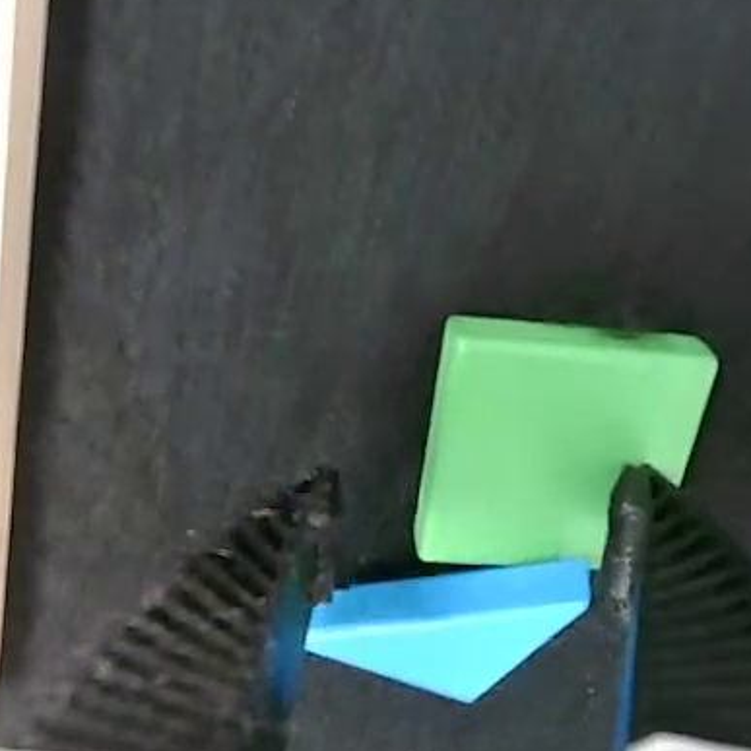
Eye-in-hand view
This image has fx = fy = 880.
- Give me the longest visible dimension of the triangle at (449, 625). Reply in plain English.
- Estimated 3.8 centimetres.
